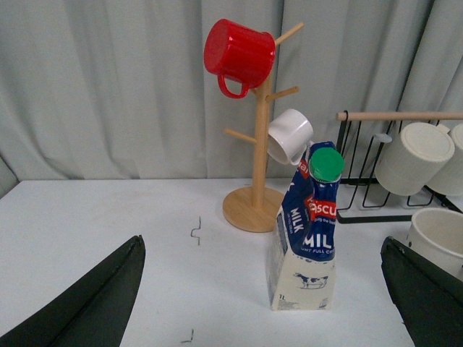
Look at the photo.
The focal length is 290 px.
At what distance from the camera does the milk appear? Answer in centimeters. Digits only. 27.1
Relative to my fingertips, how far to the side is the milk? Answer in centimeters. right by 6.4
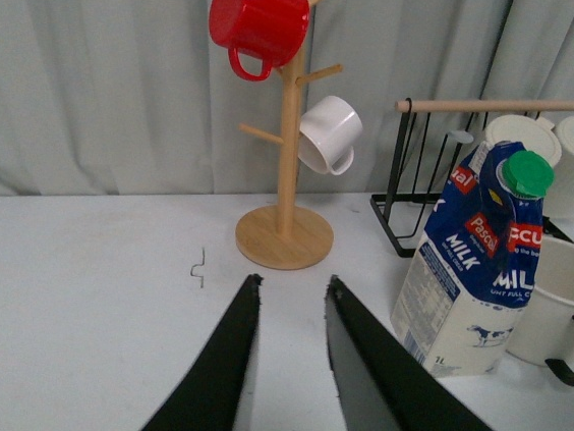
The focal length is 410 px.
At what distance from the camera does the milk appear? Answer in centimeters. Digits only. 30.0
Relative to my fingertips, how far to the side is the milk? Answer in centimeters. right by 16.2
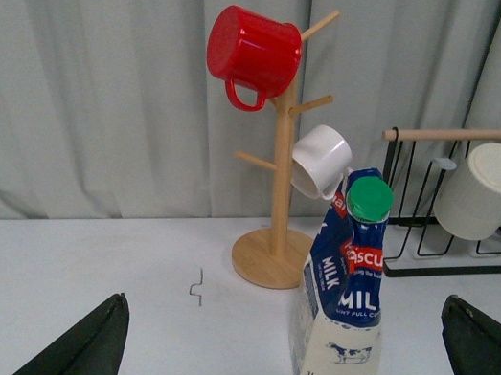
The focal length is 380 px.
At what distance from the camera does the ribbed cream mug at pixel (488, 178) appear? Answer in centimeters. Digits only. 40.2
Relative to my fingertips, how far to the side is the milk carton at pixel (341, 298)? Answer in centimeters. right by 6.2
